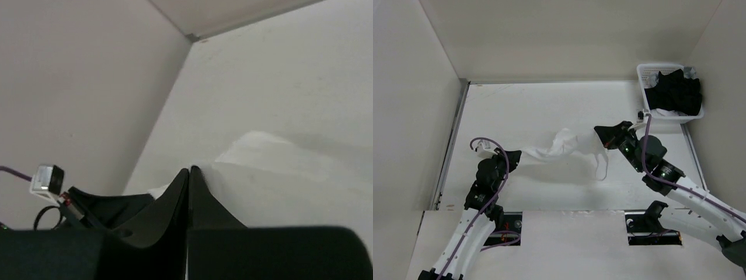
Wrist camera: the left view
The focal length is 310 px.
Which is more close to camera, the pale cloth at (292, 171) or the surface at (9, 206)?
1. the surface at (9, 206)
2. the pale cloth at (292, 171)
2
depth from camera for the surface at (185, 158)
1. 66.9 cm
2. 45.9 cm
1
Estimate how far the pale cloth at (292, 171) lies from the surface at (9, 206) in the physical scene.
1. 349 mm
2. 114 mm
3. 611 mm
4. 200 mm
3
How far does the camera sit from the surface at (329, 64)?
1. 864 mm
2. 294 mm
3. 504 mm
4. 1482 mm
3
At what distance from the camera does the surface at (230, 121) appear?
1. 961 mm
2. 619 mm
2
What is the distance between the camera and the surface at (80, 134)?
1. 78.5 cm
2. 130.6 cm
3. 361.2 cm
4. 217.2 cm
1
